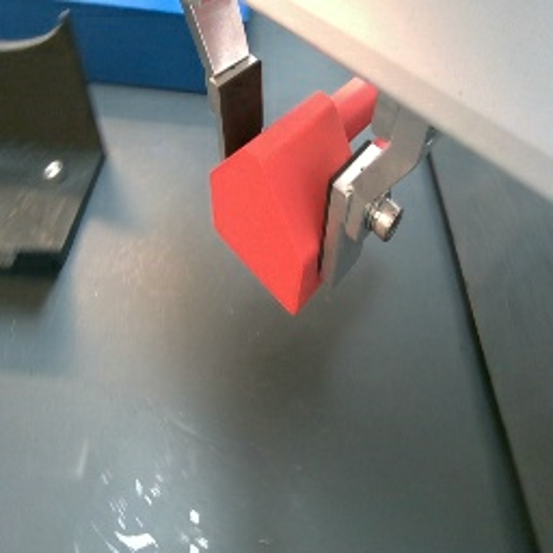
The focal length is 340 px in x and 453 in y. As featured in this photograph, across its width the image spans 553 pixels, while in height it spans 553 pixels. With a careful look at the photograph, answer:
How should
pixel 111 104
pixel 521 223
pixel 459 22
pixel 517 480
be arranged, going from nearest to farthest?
pixel 459 22, pixel 517 480, pixel 521 223, pixel 111 104

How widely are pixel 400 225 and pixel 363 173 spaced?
146 millimetres

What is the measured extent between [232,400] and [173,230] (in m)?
0.096

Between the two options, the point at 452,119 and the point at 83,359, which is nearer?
the point at 452,119

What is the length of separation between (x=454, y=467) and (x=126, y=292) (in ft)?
0.625

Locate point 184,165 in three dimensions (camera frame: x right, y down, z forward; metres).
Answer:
(-0.064, -0.062, 0.251)

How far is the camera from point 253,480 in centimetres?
15.7

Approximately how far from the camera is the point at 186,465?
15.8 cm

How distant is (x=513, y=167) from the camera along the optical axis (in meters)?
0.061

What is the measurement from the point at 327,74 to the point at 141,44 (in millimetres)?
169

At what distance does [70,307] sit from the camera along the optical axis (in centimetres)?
19.0

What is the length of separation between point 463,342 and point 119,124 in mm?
273

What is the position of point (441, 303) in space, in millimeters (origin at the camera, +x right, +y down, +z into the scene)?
(108, 13, 212)

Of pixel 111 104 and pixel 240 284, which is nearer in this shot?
pixel 240 284

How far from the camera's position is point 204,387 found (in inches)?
6.91

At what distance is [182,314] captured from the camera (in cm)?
19.4

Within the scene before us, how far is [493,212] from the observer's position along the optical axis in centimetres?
21.2

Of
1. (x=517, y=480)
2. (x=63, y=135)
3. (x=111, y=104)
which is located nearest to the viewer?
(x=517, y=480)

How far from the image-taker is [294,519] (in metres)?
0.151

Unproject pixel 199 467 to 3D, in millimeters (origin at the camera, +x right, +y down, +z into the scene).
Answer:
(-33, 68, 158)

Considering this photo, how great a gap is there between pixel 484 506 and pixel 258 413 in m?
0.114

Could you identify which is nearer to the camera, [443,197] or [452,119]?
[452,119]

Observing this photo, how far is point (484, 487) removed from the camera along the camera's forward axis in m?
0.164
